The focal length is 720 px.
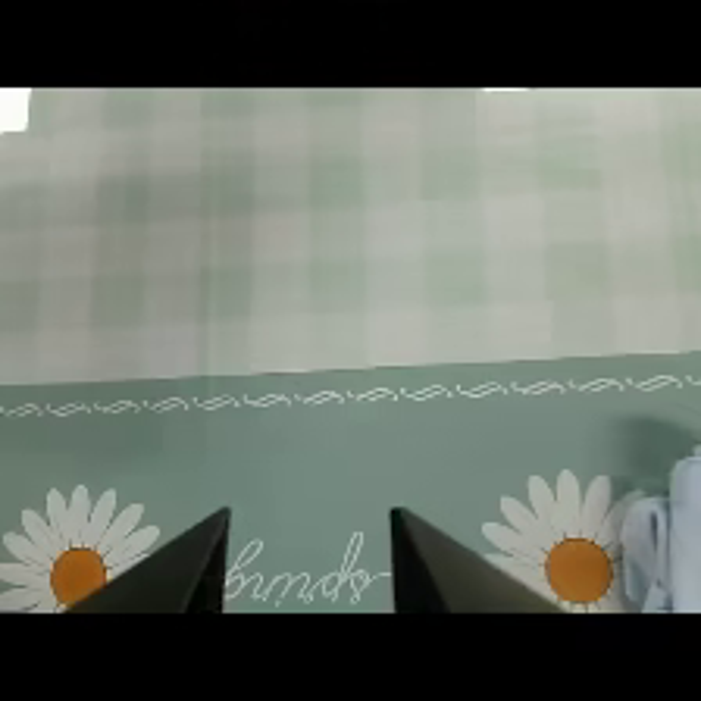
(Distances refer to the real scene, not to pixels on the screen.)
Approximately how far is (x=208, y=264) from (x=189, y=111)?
128 mm

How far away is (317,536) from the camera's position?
46.2cm

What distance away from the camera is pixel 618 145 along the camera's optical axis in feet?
1.61

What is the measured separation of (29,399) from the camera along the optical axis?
51.3 centimetres

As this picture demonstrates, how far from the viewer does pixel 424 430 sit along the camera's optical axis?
0.47 m

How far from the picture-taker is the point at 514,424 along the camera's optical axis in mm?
459

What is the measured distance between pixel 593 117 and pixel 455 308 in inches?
6.58

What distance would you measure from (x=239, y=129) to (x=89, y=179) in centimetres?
12.1

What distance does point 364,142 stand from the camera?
1.711 feet

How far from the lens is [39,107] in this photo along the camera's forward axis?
571 millimetres

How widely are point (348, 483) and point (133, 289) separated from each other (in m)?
0.21

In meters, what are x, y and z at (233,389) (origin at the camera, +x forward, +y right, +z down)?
(0.494, -0.049, 0.000)

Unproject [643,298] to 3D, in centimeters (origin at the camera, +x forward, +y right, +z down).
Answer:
(46.6, 22.0, -5.9)

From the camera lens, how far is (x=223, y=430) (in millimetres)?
488

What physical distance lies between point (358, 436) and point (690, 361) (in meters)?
0.21

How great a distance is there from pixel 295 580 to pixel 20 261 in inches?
12.31

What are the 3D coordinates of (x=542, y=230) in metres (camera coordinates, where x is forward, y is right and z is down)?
(0.487, 0.162, -0.108)

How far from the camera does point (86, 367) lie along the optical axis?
0.51 meters
